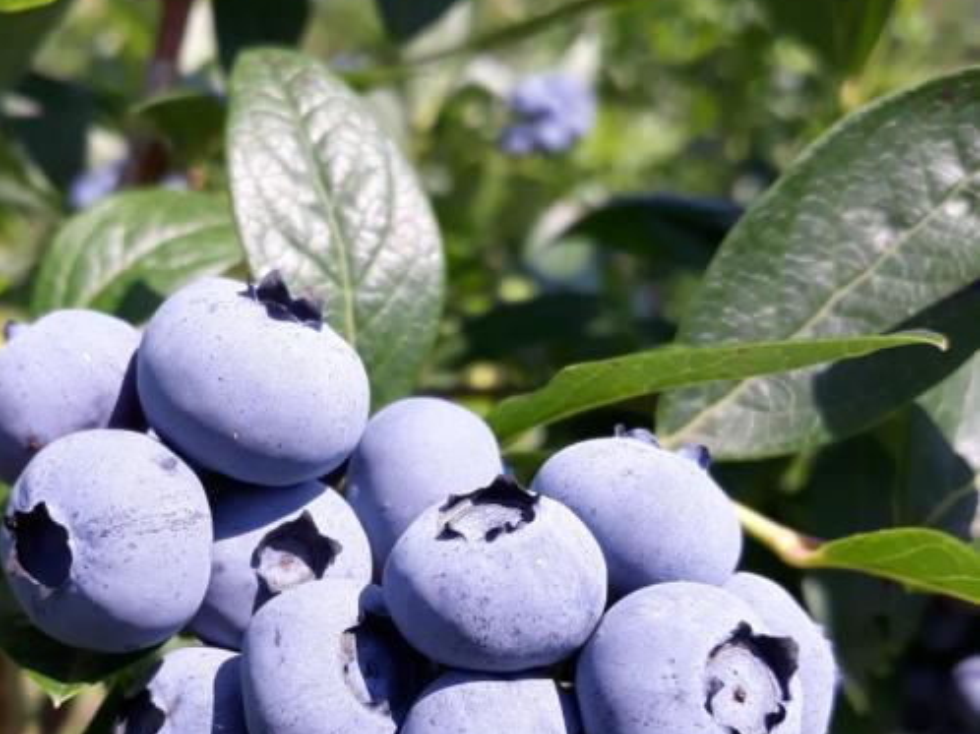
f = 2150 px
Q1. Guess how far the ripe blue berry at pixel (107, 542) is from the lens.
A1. about 152 mm

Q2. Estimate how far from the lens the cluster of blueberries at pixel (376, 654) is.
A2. about 155 mm

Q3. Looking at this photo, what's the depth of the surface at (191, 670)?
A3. about 160 mm

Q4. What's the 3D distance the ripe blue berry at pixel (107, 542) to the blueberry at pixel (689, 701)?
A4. about 42 mm

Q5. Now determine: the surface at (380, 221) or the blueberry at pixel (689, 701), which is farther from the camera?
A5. the surface at (380, 221)

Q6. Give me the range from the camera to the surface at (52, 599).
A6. about 156 mm

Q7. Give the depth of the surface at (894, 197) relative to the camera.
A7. about 185 mm

